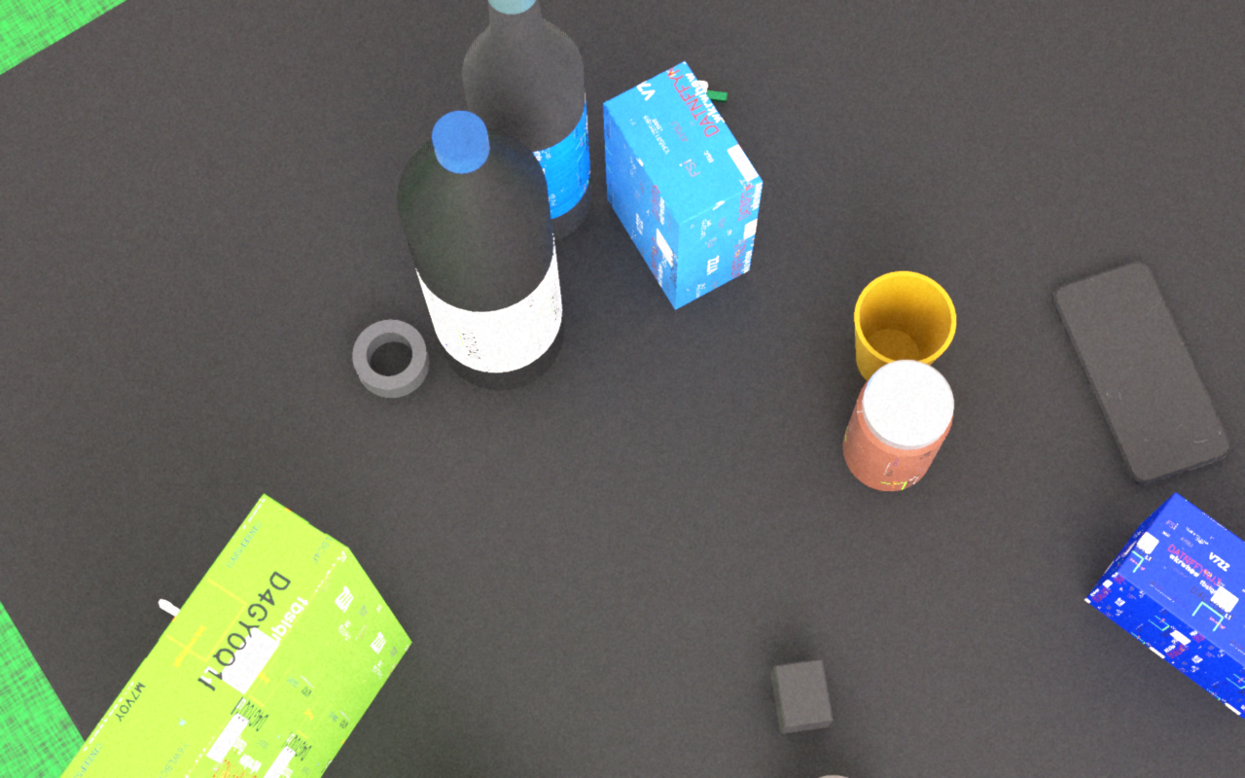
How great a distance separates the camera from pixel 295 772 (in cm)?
111.7

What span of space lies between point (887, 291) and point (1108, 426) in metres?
0.18

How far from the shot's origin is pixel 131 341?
1284mm

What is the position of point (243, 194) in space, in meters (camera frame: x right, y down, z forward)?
(-0.273, -0.141, 1.318)

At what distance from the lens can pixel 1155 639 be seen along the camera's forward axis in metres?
1.19

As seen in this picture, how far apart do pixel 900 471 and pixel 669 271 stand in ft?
0.68

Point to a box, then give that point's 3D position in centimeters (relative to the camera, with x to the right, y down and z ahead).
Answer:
(680, 184), at (3.6, -12.9, 115.0)

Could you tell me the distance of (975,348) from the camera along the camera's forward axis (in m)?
1.28

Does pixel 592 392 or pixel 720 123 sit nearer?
pixel 720 123

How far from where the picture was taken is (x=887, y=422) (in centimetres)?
114.3

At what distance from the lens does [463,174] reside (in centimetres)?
99.9

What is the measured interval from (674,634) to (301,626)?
334 mm

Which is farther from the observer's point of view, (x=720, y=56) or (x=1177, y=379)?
(x=720, y=56)

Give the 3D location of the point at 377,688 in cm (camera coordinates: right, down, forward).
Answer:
(-16.0, 19.6, 119.7)

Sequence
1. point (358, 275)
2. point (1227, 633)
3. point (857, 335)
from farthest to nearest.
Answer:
point (358, 275) → point (857, 335) → point (1227, 633)

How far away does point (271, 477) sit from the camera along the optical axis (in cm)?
125.2

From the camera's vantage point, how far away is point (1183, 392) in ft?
4.12

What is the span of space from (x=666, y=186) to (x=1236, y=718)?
510 mm
